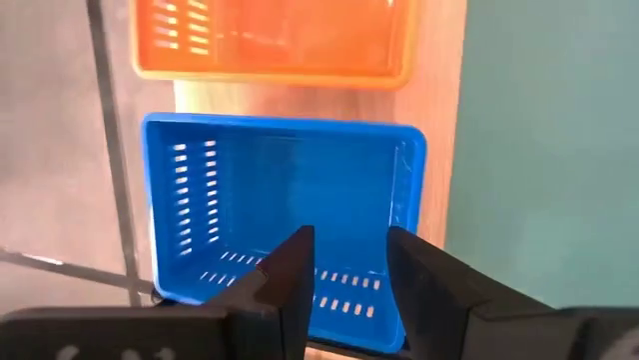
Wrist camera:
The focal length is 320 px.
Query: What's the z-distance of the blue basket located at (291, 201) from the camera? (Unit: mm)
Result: 250 millimeters
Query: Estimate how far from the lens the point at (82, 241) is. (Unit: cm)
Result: 121.6 centimeters
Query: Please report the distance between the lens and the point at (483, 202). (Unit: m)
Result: 0.248 meters
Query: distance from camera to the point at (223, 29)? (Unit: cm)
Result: 22.9 centimeters
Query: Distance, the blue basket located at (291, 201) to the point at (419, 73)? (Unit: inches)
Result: 5.0 inches
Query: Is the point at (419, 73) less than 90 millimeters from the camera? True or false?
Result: false
